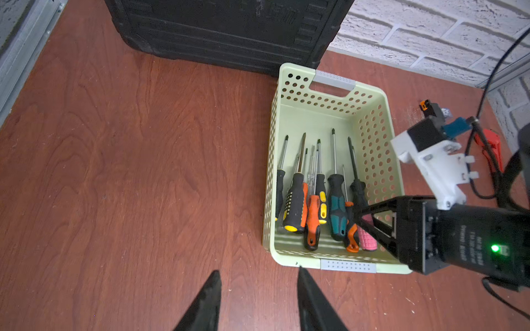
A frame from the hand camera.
What's the approach-axis offset to the pale green perforated bin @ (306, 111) from the fingertips in meters? Digits only.
0.351
How far off is the black-and-yellow screwdriver @ (295, 215) from the hand's fingertips in meters? Digits only.
0.198
In the image from the wrist camera, what shift lines the gripper up on the pale green perforated bin in meters? Digits only. Positive means right and down.
(0.097, -0.009)
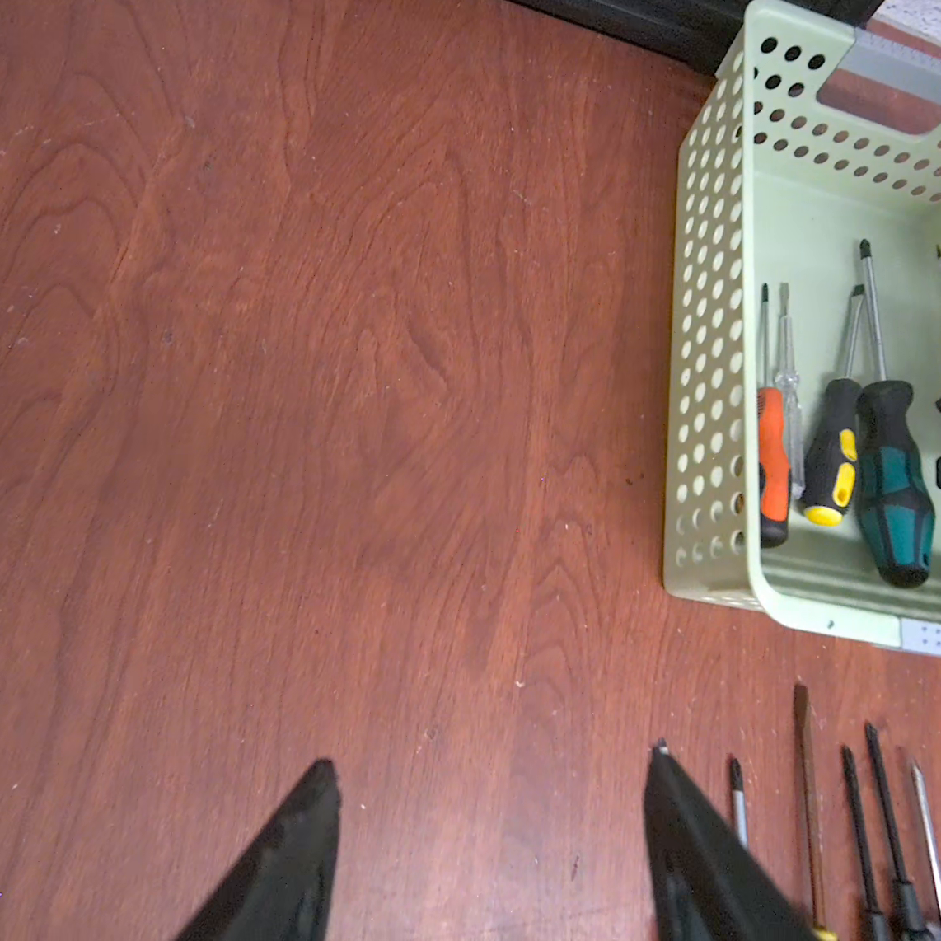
What's the approach-axis offset to the pale green perforated bin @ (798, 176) from the fingertips in meters? Digits only.
0.349
How far off is the black-and-yellow screwdriver @ (830, 455) from the hand's fingertips in meters? Digits only.
0.279
In the image from the wrist camera, what shift lines the gripper up on the pale green perforated bin in meters? Digits only. Positive means right and down.
(0.200, -0.076)
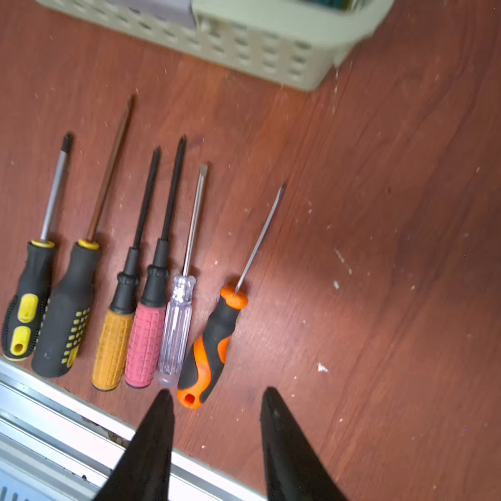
What's the approach-axis offset to the long screwdriver @ (204, 364) from the fingertips in meters? Digits only.
0.069
